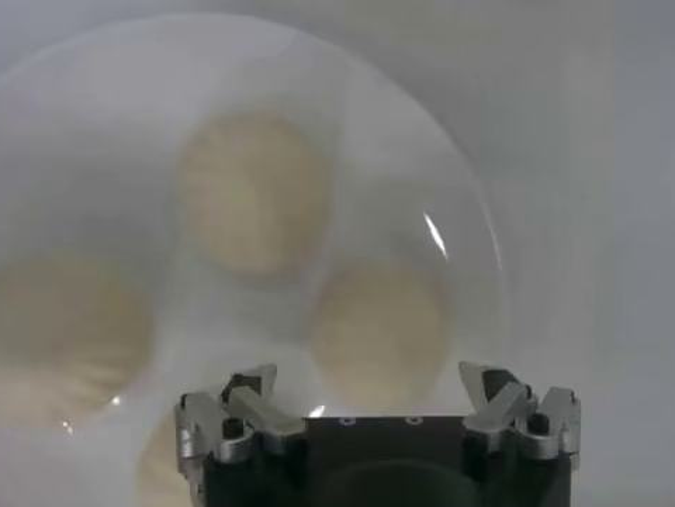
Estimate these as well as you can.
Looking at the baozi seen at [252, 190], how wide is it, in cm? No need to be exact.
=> 8 centimeters
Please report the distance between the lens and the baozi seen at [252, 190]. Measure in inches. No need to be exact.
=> 10 inches
